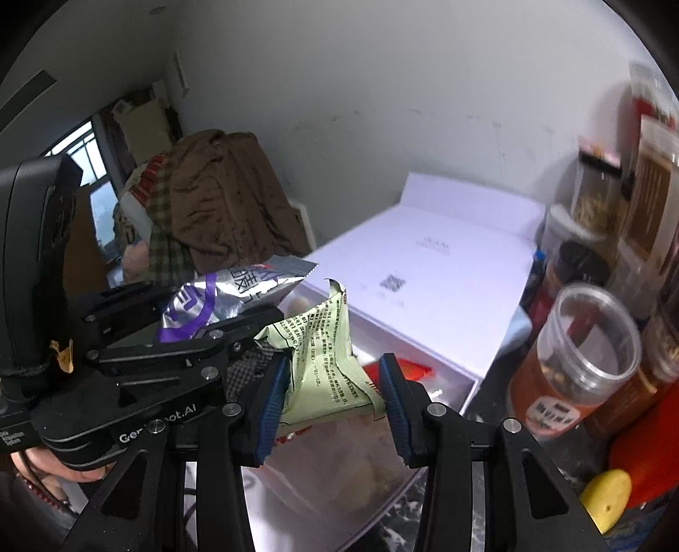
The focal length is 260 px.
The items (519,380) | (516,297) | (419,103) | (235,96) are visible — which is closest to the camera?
(519,380)

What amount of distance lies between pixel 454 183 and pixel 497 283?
0.187 m

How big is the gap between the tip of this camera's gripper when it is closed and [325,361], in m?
0.020

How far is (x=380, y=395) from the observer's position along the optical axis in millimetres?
103

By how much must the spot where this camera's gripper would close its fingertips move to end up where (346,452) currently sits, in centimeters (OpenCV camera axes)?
(0.8, 9.4, 5.3)

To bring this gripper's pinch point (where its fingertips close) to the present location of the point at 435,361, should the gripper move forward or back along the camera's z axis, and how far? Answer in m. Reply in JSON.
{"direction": "forward", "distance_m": 0.046}

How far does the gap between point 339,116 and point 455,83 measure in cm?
27.4

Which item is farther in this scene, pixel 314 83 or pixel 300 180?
pixel 300 180

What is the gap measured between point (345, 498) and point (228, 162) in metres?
0.768

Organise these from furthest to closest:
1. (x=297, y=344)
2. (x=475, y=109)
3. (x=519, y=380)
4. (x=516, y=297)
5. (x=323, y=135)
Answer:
(x=323, y=135) > (x=475, y=109) > (x=516, y=297) > (x=519, y=380) > (x=297, y=344)

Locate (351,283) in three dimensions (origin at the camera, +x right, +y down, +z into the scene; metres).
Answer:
(0.015, -0.007, 0.249)

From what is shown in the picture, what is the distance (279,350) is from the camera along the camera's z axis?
0.110 metres

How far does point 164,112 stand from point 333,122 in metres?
2.686

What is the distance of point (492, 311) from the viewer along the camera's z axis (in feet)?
0.624

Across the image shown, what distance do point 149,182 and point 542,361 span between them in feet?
2.837

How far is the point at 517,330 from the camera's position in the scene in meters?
0.202

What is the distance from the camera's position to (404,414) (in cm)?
7.6

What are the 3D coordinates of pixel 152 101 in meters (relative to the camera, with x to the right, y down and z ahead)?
(-1.908, -1.964, 1.668)

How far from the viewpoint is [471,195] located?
0.311 m

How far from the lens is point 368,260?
273mm

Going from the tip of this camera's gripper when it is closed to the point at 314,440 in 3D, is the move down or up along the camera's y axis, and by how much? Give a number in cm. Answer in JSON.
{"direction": "down", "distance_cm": 8.8}

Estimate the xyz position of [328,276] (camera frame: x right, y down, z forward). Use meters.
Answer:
(-0.007, -0.014, 0.264)

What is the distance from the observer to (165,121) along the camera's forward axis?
6.137 feet

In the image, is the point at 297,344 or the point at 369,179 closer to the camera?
the point at 297,344

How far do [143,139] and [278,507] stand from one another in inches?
123.16

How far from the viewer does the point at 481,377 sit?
151mm
